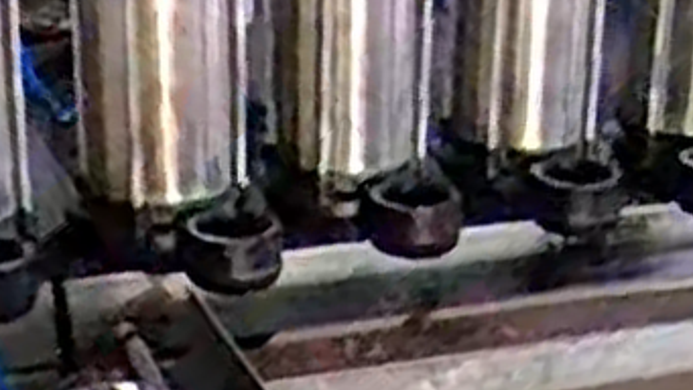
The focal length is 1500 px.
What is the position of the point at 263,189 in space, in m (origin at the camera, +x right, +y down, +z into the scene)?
(-0.051, -0.003, 0.924)

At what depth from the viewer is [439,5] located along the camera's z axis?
3.073 feet

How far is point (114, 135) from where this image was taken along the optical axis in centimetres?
86.7

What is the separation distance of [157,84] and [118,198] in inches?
3.23

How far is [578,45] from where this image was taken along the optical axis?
0.976 meters

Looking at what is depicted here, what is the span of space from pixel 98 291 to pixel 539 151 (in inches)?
11.58

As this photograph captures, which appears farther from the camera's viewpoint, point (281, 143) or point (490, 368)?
point (281, 143)

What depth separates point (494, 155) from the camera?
0.965 meters

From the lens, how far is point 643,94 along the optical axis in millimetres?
1001

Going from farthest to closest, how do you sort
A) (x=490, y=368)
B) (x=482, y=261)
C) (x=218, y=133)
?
(x=482, y=261), (x=218, y=133), (x=490, y=368)

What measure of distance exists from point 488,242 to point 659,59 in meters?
0.163

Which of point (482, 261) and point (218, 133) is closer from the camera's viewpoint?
point (218, 133)

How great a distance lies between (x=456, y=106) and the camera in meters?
0.962

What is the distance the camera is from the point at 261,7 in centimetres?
92.4

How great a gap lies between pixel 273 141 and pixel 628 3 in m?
0.254

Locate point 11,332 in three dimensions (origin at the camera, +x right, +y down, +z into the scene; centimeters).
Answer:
(-18.6, 7.6, 82.4)

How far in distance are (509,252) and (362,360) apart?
0.743 ft

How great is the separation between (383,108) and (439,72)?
1.80 inches

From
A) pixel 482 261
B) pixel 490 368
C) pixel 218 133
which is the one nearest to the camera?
pixel 490 368

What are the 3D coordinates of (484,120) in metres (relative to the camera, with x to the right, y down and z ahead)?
(0.088, -0.047, 0.963)

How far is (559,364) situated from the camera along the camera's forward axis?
2.690 feet

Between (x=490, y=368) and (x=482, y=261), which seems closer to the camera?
(x=490, y=368)

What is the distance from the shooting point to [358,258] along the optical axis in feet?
3.063
